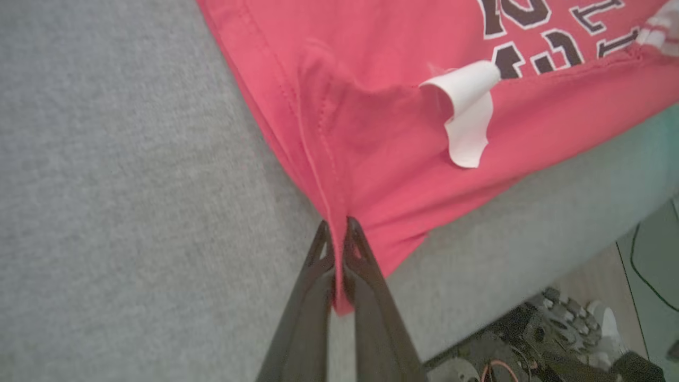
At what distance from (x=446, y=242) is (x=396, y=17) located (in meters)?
0.123

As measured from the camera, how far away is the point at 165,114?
0.345 feet

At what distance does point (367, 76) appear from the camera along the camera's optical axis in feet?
0.404

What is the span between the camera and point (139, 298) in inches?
3.97

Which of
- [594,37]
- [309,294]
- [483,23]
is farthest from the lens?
[594,37]

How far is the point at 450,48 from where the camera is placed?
137mm

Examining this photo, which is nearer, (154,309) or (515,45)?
(154,309)

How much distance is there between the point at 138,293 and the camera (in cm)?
10.1

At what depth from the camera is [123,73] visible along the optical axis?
0.333 ft

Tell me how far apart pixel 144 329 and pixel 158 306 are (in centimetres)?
1.1

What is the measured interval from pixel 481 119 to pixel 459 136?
0.050 ft

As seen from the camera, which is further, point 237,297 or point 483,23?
point 483,23

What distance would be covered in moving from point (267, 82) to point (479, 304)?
17.4 centimetres

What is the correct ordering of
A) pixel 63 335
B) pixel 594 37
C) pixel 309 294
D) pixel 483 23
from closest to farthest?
1. pixel 309 294
2. pixel 63 335
3. pixel 483 23
4. pixel 594 37

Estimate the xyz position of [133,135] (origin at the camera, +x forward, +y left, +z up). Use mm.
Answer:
(101, 83, 27)

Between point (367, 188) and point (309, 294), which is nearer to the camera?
point (309, 294)

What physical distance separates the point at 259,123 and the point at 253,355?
0.339ft

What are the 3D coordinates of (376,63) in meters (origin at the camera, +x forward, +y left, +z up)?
(0.125, -0.018, 0.067)

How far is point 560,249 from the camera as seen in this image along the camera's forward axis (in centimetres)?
18.6

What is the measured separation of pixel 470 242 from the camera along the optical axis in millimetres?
154

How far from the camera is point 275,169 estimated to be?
0.117 meters

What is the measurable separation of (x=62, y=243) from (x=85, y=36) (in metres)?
0.084

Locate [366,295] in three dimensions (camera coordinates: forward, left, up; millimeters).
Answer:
(72, -8, -26)
